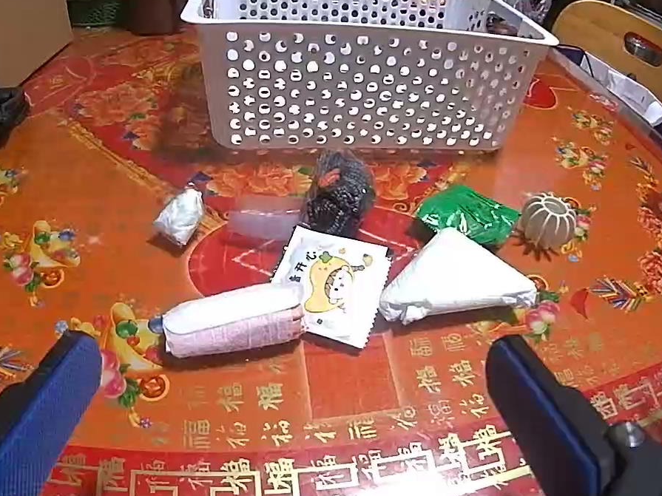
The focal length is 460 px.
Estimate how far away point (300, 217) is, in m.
0.304
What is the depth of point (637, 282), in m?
0.282
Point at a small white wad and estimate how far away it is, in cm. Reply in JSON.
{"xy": [180, 217], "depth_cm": 29.3}
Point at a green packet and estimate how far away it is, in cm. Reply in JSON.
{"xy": [465, 213], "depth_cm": 31.6}
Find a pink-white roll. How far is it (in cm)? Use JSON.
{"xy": [232, 321], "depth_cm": 22.8}
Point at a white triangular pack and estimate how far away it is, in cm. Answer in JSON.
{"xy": [454, 287], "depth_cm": 25.2}
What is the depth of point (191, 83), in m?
0.500
